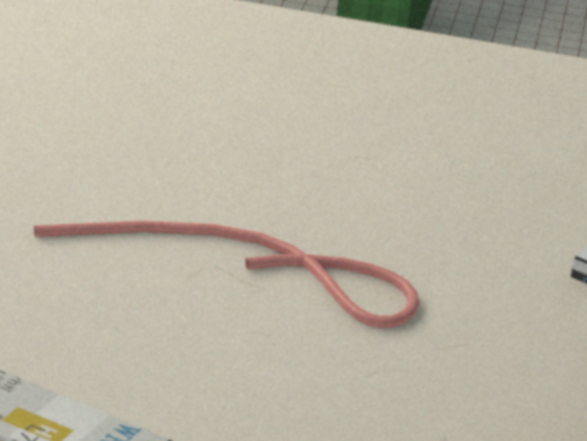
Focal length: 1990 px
Next, the distance between the surface at (409, 0) and the surface at (388, 181). Answer in centimetres. Tell me briefly. -> Around 174 centimetres, point to point.
Camera-to-surface at (55, 235) range in centimetres? Tell me briefly. -> About 78 centimetres from the camera.
Estimate the real-world distance between the surface at (142, 373) and the surface at (408, 105). Answer in centimetres. Tell me briefly. -> Close to 26 centimetres.
How far does the camera sit from the surface at (408, 105) in centimetres? Answer in a sentence. -> I'd say 91 centimetres.
